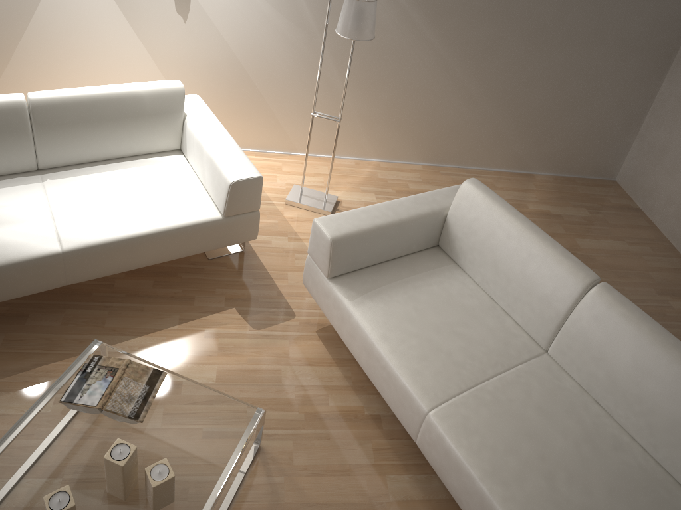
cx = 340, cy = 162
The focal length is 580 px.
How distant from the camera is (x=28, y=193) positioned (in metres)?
2.61

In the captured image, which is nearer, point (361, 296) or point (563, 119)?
point (361, 296)

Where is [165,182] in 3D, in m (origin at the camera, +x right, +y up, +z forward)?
(-0.86, -0.10, 2.85)

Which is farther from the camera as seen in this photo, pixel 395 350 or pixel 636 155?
pixel 636 155

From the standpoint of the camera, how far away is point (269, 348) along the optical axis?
2591 mm

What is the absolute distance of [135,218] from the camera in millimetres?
2594

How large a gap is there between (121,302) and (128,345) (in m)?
0.26

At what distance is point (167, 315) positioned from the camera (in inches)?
105

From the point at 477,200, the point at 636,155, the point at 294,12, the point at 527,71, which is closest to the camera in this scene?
the point at 477,200

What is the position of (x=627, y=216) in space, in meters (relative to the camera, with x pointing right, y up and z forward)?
(1.99, -0.38, 4.03)

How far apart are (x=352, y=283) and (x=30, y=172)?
161 centimetres

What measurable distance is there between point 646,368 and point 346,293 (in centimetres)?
112

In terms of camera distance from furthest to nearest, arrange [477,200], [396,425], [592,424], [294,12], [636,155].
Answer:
[636,155] → [294,12] → [477,200] → [396,425] → [592,424]

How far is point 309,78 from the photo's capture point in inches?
147

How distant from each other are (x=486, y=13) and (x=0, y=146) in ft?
9.09

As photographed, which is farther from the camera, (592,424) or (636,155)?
(636,155)

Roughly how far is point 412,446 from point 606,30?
9.34 feet

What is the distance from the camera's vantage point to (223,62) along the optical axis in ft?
11.8

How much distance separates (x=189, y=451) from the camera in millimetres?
1886

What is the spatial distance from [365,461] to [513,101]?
2590mm

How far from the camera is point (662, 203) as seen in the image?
3937 mm

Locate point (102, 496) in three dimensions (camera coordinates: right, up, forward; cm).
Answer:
(-71, -100, 173)

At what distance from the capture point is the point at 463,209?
2637mm
